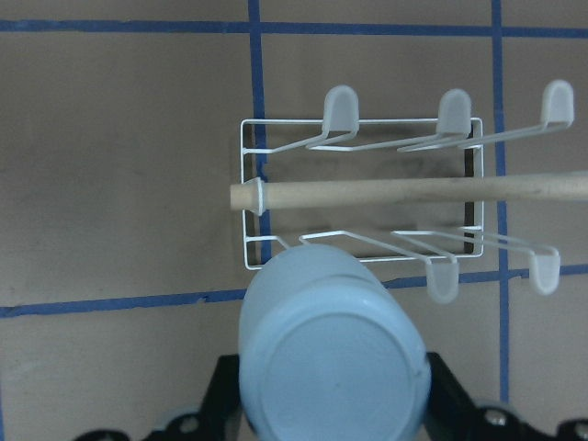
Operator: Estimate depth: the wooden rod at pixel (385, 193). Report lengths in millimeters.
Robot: roughly 228 mm
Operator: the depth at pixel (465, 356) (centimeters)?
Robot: roughly 43.2 cm
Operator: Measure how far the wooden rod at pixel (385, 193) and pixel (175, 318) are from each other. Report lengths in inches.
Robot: roughly 9.7 in
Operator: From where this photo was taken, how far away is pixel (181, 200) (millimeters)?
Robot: roughly 380 mm
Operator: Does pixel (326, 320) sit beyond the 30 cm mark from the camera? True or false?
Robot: false
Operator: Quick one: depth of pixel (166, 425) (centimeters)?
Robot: roughly 10.9 cm
